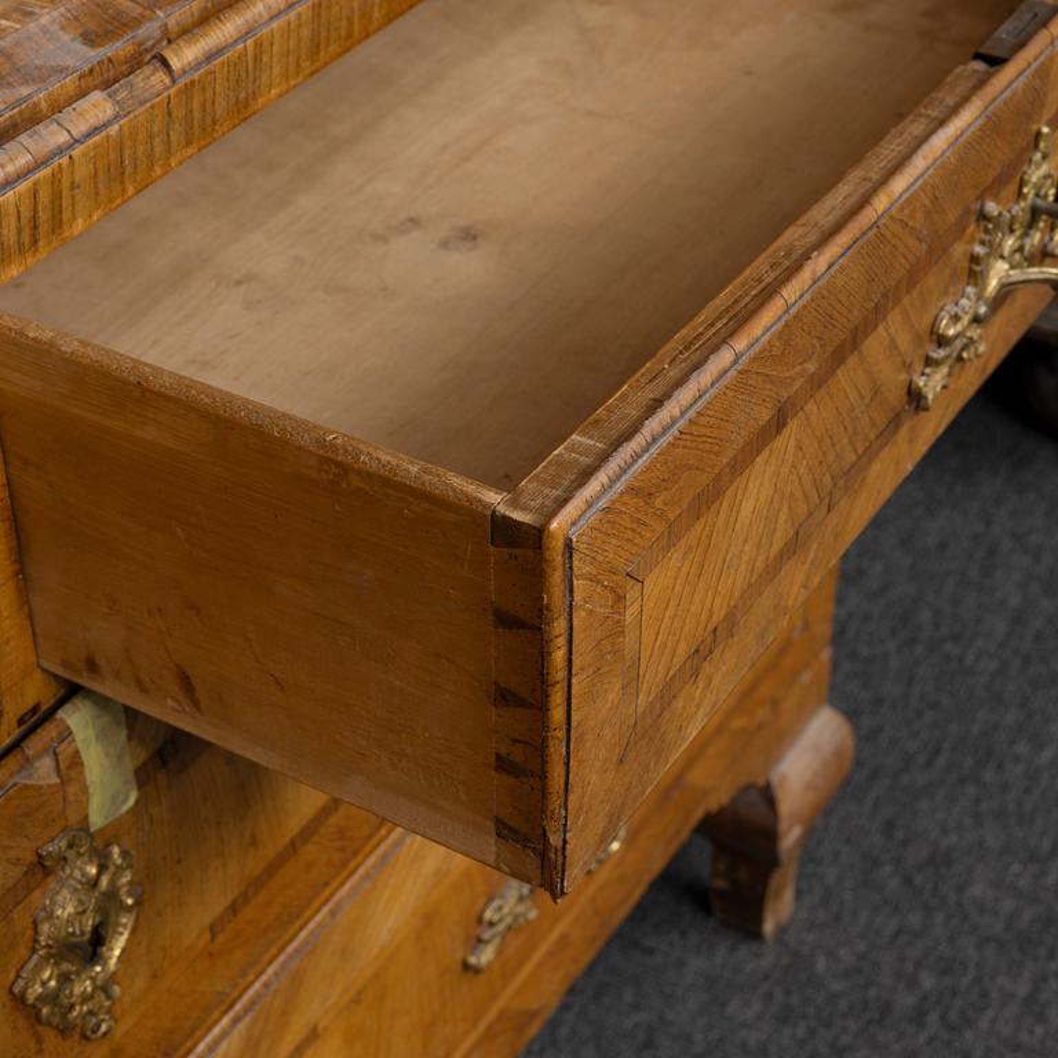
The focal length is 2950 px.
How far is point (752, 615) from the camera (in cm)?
133.2
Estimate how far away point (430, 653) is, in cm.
121.1
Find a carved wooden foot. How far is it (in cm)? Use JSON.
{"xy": [776, 827], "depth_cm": 194.2}
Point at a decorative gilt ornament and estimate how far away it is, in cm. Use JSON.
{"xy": [80, 936], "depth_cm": 141.7}
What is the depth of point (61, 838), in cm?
138.4
